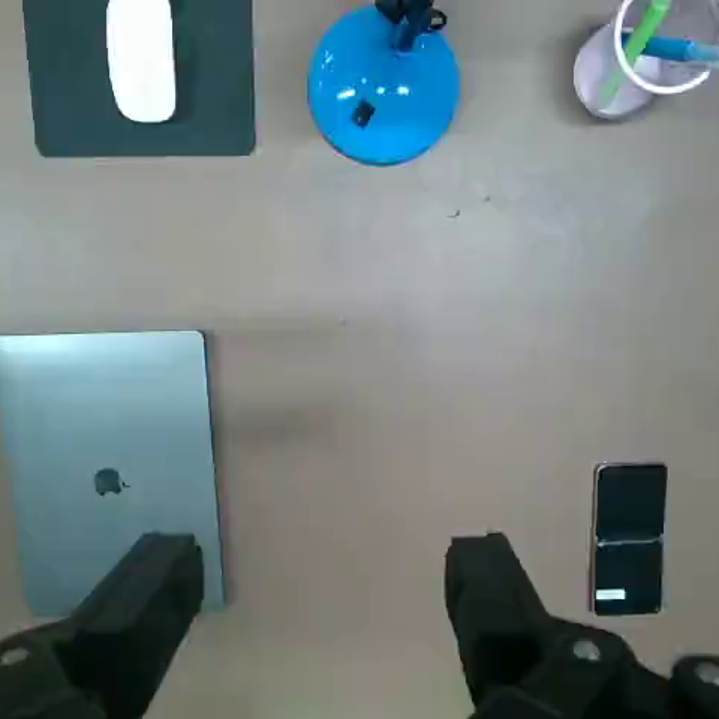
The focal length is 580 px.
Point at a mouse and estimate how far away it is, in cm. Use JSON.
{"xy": [144, 59], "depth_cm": 51.0}
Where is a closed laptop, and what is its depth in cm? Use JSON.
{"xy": [104, 465], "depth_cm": 59.4}
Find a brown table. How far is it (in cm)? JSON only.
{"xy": [478, 328], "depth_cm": 57.5}
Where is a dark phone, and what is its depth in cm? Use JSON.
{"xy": [629, 538], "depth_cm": 61.0}
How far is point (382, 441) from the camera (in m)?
0.594
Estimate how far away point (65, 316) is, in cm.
57.1
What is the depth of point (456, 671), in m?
0.639
